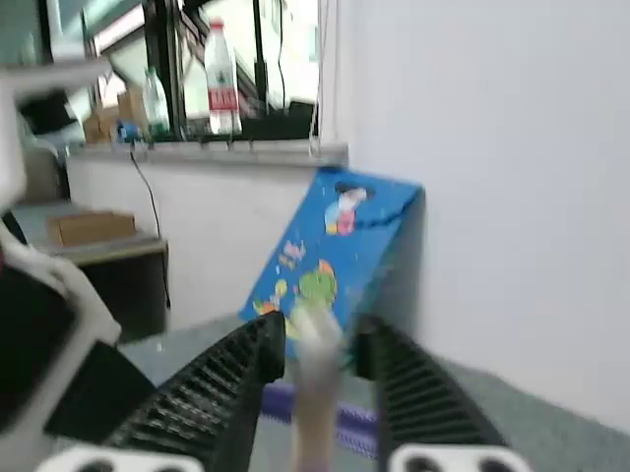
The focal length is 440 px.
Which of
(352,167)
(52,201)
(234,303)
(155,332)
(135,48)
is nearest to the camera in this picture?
(352,167)

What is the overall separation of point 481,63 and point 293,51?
592 mm

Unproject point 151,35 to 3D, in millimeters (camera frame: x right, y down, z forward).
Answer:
(-585, -677, 1502)

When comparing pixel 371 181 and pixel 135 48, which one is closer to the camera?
pixel 371 181

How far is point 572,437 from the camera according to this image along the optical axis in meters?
0.413

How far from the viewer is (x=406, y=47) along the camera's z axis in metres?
0.543

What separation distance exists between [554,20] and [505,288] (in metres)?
0.270

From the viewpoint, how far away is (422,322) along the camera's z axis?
0.579 meters

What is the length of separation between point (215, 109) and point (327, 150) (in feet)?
1.383

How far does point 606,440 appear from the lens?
0.405 meters

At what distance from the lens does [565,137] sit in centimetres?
42.1

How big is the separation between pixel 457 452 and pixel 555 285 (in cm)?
42.7

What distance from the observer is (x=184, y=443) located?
74mm

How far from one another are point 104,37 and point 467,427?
2342 millimetres

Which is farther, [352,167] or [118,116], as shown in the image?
[118,116]

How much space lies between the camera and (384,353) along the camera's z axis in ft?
0.357

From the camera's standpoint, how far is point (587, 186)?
413mm

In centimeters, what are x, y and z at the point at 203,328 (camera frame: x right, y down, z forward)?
(-18.3, 14.0, 67.0)

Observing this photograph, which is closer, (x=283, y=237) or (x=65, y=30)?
(x=283, y=237)

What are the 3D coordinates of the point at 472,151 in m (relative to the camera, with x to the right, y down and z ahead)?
(0.164, -0.094, 0.495)

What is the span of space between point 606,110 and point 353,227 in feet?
0.979

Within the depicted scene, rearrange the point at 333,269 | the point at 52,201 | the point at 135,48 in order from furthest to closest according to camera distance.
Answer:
1. the point at 52,201
2. the point at 135,48
3. the point at 333,269

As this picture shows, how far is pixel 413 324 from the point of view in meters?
0.591
